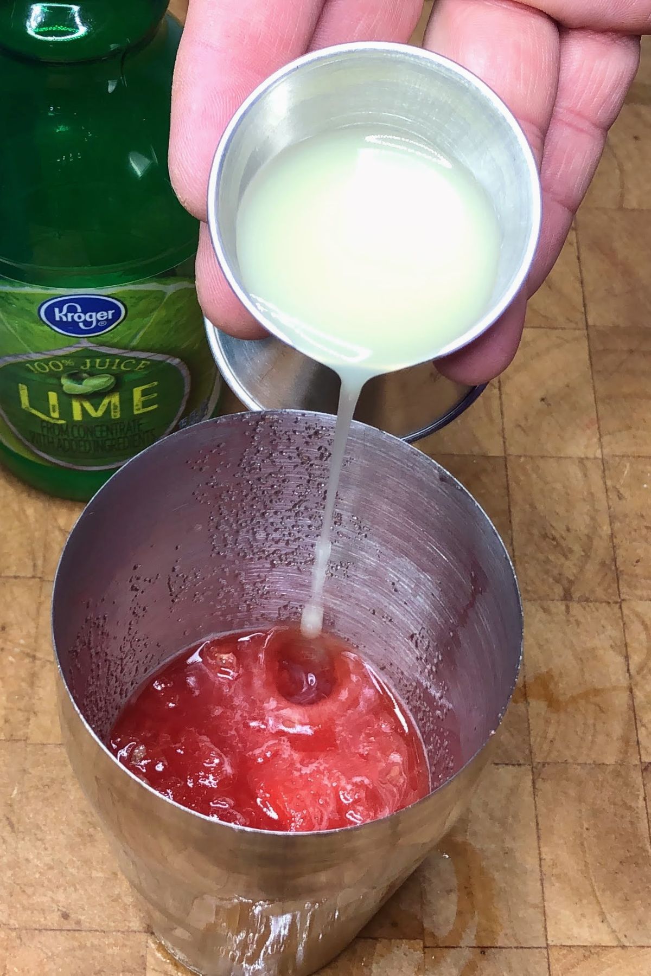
Question: Depth estimate for the spot at [26, 783], please. (in cm) A rough figure will do.
Answer: 27

Question: How much farther from the viewer is the spot at [298, 397] than the spot at [347, 262]? (in cm) A rough figure will do.
Answer: 5

Question: Is the metal jigger at [402, 113] at less than 40 centimeters from the camera? True or false?
Answer: true

Question: Checking: how far is the metal jigger at [402, 113] from the spot at [26, 783]? (in cm) A rough figure will do.
Answer: 12

Question: How far away does the spot at [361, 805] sit from the point where this was shot? (in cm) A rough figure will do.
Answer: 26

